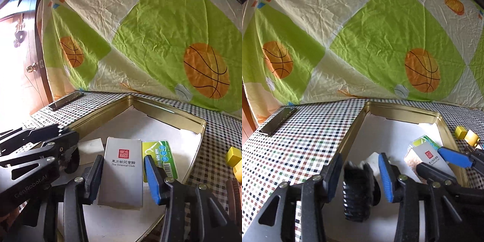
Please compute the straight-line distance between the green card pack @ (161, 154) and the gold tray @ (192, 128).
109 mm.
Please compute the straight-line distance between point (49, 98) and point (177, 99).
708 mm.
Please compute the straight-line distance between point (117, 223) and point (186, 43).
393 mm.
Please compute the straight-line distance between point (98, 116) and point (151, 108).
122 mm.
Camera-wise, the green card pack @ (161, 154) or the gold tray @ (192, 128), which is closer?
The green card pack.
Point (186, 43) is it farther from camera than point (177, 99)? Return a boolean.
False
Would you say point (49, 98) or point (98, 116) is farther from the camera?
Point (49, 98).
